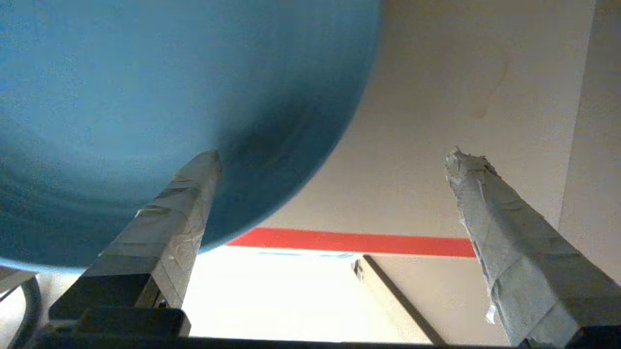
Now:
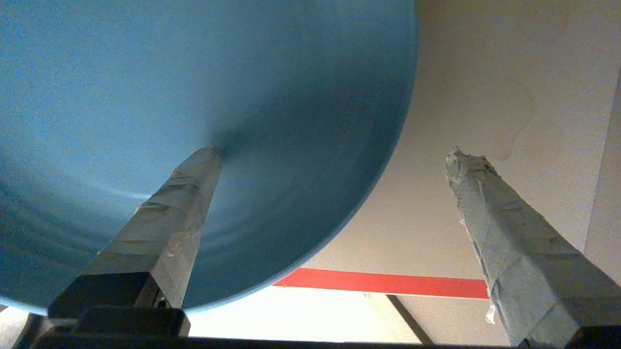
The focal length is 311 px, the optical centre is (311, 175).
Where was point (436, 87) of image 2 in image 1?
[408, 45]
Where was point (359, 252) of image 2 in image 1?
[336, 212]
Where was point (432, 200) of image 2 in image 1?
[408, 158]
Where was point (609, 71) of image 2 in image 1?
[580, 28]
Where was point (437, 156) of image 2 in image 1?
[411, 114]
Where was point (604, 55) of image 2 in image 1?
[575, 13]
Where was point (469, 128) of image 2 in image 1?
[443, 86]
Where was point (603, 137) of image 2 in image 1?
[576, 95]
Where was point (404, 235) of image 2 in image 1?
[381, 194]
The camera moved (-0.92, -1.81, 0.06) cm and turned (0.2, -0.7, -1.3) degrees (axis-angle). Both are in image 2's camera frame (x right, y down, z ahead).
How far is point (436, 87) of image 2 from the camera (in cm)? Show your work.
In image 1: (408, 45)
Lens distortion: small
Without the rotation = (408, 45) rotated by (-0.2, 0.7, 1.3) degrees = (415, 48)
Shift in y = 48 - 87 = -39 px
Pixels from centre = 48 - 175 = -127 px
Depth = (focal length × move down - pixels from centre × move ahead) / shift = (311 × (-1.81) - (-127) × 0.06) / (-39) = (-562.91 - (-7.62)) / (-39) = -555.29 / (-39) = 14.2 cm
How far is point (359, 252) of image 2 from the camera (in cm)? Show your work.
In image 1: (336, 212)
Lens distortion: small
Without the rotation = (336, 212) rotated by (-0.2, 0.7, 1.3) degrees = (339, 214)
Shift in y = 214 - 252 = -38 px
Pixels from centre = 214 - 175 = 39 px
Depth = (focal length × move down - pixels from centre × move ahead) / shift = (311 × (-1.81) - 39 × 0.06) / (-38) = (-562.91 - 2.34) / (-38) = -565.25 / (-38) = 14.9 cm
